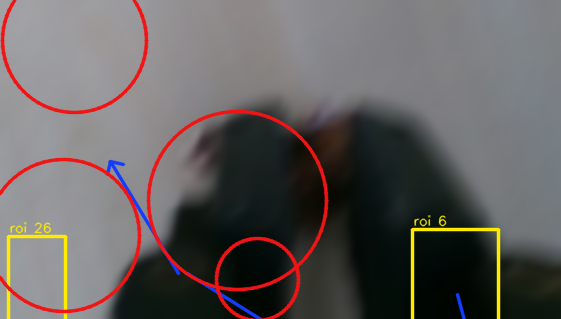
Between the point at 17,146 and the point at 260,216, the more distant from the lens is the point at 17,146.
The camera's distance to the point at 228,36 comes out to 4.4 inches.
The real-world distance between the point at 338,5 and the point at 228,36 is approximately 0.7 inches.
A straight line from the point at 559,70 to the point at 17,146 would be 3.6 inches long.
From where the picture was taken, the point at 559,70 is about 4.6 inches away.
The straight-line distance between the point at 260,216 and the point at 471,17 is 2.4 inches.
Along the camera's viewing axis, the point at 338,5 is 4.4 inches out.
